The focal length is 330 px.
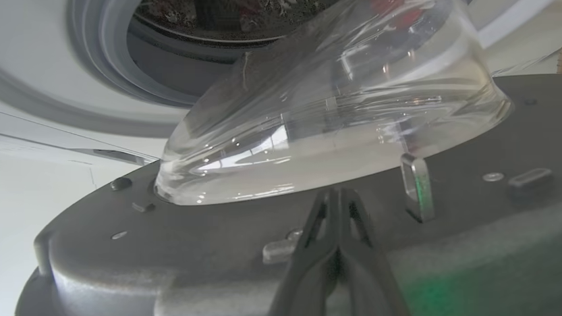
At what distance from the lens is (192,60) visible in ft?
1.180

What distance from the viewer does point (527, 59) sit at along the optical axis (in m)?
0.424

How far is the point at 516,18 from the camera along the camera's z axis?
307mm

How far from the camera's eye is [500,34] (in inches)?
13.12
